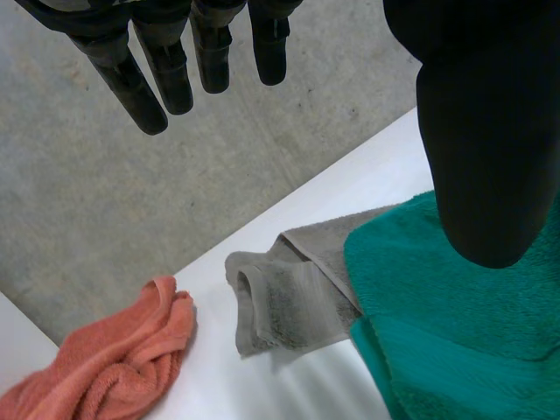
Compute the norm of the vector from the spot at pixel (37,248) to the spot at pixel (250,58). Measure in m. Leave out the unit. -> 0.539
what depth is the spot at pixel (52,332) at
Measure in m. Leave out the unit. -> 0.644
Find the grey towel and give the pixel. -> (289,297)
